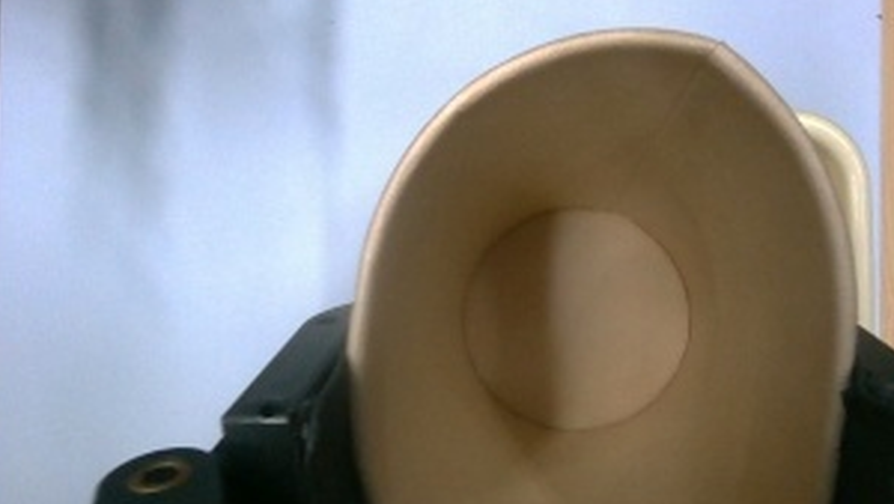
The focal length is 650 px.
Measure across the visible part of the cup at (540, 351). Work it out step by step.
Physical span ≈ 5.9 cm
Edges: (350, 351), (850, 351)
Span in the image = 850 - 350 = 500 px
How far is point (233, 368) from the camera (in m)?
0.354
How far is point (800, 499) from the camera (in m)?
0.079
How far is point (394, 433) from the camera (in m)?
0.083
